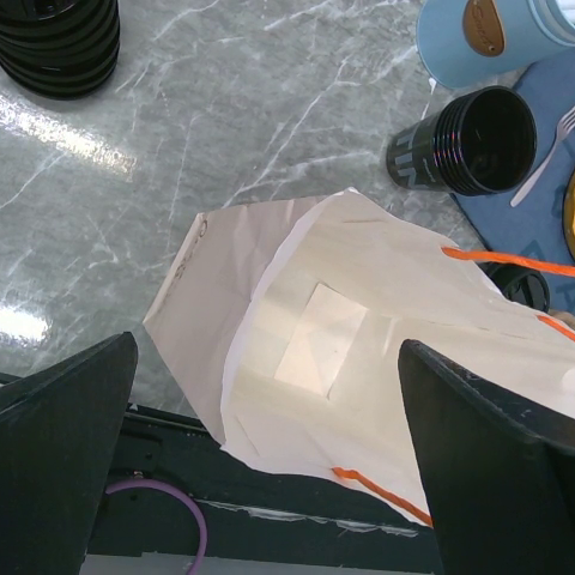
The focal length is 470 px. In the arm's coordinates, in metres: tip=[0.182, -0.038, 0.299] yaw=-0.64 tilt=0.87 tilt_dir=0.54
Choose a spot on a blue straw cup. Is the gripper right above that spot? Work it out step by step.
Blue straw cup: pixel (471, 41)
Where the gripper would land: (224, 323)
Offset right in the picture ~ 0.292 m
Offset up in the picture ~ 0.225 m
Picture right, in the arm's axes = (cos(yaw), sin(yaw)) = (cos(-0.64), sin(-0.64)) = (0.802, -0.597)
Picture up, in the arm's axes = (-sin(yaw), cos(yaw)) = (0.597, 0.802)
Move = offset right * picture right + offset up * picture up = 0.292 * (0.802, -0.597) + 0.225 * (0.597, 0.802) = (0.369, 0.006) m
Goal = tip + move = (0.182, -0.038) + (0.369, 0.006) = (0.551, -0.032) m
Length of the move = sqrt(0.369**2 + 0.006**2) = 0.369 m
Lined up (within 0.02 m)? 0.369 >= 0.02, so no
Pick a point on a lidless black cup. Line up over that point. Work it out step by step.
Lidless black cup: pixel (473, 149)
Where the gripper would land: (224, 323)
Offset right in the picture ~ 0.301 m
Offset up in the picture ~ 0.126 m
Picture right, in the arm's axes = (cos(yaw), sin(yaw)) = (cos(-0.64), sin(-0.64)) = (0.802, -0.597)
Picture up, in the arm's axes = (-sin(yaw), cos(yaw)) = (0.597, 0.802)
Move = offset right * picture right + offset up * picture up = 0.301 * (0.802, -0.597) + 0.126 * (0.597, 0.802) = (0.317, -0.079) m
Goal = tip + move = (0.182, -0.038) + (0.317, -0.079) = (0.499, -0.117) m
Length of the move = sqrt(0.317**2 + (-0.079)**2) = 0.327 m
Already lined up (within 0.02 m)? 0.327 >= 0.02, so no
